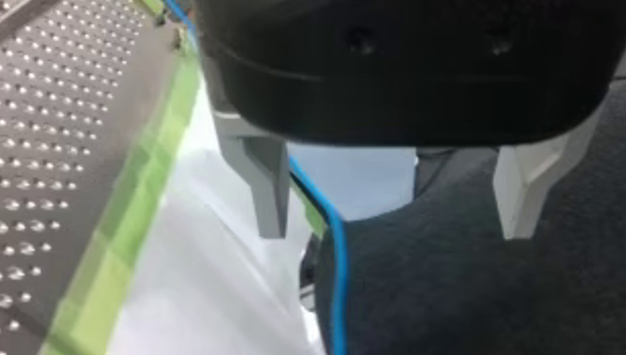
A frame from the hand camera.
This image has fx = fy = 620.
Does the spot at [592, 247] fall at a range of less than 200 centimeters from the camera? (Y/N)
Y

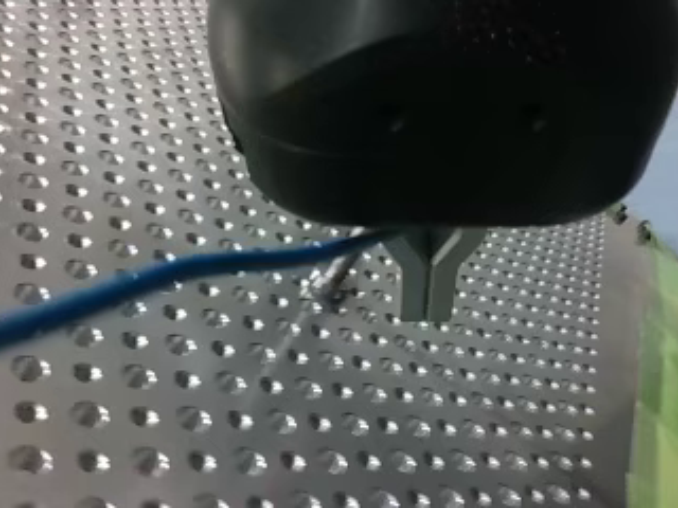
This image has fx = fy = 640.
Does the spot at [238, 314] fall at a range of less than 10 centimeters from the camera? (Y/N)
N

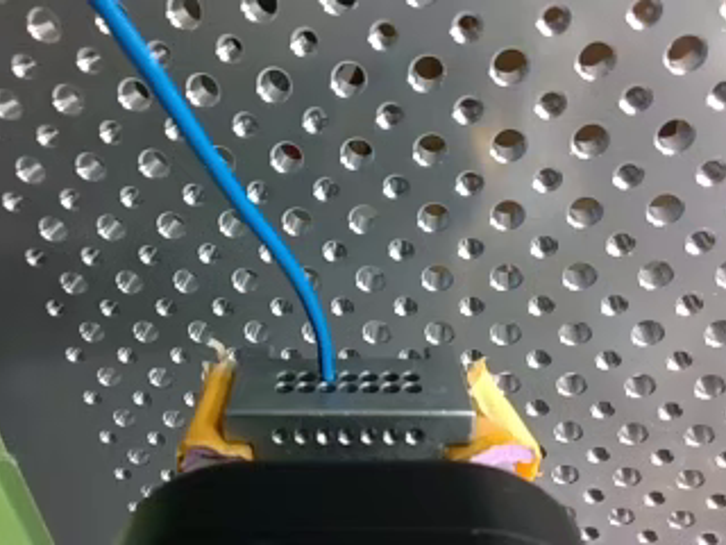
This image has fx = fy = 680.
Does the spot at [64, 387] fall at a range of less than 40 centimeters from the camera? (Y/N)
Y

